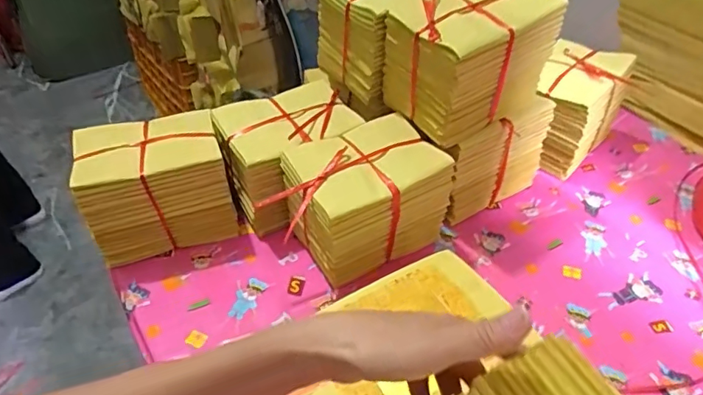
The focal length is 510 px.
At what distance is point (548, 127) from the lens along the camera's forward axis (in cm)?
68.8

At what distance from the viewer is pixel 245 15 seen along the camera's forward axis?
54.93 inches

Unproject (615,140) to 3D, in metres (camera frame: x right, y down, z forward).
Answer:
(0.423, -0.091, 0.822)

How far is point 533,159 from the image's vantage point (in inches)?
27.76

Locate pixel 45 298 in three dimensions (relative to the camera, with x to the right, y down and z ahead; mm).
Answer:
(-911, 301, 1528)

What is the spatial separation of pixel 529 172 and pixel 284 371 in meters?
0.525

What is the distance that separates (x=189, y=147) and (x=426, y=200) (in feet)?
0.950

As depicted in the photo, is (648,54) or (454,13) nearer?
(454,13)

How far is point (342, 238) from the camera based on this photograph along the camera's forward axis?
1.796 feet

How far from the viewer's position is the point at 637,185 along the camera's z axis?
0.746 m

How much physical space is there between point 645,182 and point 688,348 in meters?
0.277

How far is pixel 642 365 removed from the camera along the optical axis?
533 mm

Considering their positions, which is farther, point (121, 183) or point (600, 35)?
point (600, 35)

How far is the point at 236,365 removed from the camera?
0.298 metres

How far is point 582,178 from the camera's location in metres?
0.760

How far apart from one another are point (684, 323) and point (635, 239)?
12.8 centimetres

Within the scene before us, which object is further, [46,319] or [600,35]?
[46,319]

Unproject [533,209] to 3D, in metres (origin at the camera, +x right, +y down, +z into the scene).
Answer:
(0.253, 0.017, 0.715)

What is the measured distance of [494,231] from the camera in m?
0.685

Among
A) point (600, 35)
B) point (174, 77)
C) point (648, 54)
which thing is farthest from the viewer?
point (174, 77)

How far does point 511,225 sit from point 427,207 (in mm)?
163

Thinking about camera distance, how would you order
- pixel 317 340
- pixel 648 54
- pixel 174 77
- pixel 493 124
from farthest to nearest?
pixel 174 77, pixel 648 54, pixel 493 124, pixel 317 340

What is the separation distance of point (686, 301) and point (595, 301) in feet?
0.339
